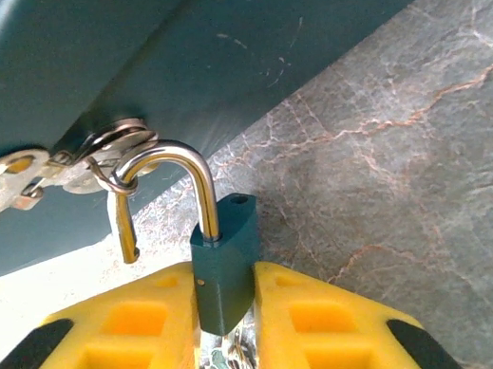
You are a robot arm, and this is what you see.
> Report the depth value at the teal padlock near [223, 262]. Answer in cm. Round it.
8 centimetres
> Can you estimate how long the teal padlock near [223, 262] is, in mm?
31 millimetres
